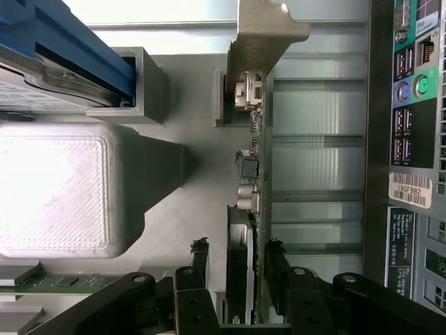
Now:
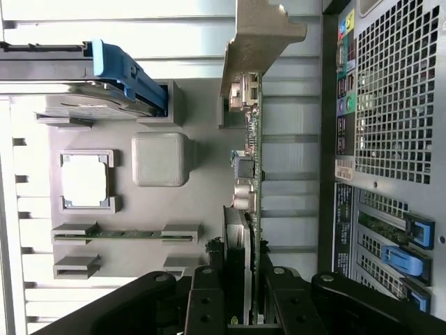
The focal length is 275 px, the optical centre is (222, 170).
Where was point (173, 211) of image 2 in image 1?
[151, 247]
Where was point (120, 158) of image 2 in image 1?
hidden
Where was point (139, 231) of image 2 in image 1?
[100, 276]
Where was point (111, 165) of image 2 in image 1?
hidden
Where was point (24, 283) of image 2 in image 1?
out of view
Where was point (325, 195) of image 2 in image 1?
[373, 224]
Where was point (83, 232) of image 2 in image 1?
[13, 282]
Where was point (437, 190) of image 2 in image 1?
out of view
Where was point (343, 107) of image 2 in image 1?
[406, 93]
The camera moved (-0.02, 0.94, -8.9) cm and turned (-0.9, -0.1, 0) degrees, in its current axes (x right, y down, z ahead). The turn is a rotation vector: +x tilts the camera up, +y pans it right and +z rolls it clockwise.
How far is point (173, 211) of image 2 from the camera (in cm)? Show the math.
Match in image 1: (151, 247)
Lens distortion: small
With the camera's turn undone = (151, 247) rotated by (0.9, 0.1, 0) degrees = (152, 242)
Disparity in y = 242 − 211 = 31 px
Pixels from centre = 242 − 170 = 72 px
Depth = (focal length × move down − pixels from centre × move ahead) ÷ disparity = (275 × 0.94 − 72 × (-8.9)) ÷ 31 = (258.5 − (-640.8)) ÷ 31 = 899.3 ÷ 31 = 29.0 cm
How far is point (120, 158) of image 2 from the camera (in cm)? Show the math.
Match in image 1: hidden, so can't triangulate
Depth ≈ 28.4 cm
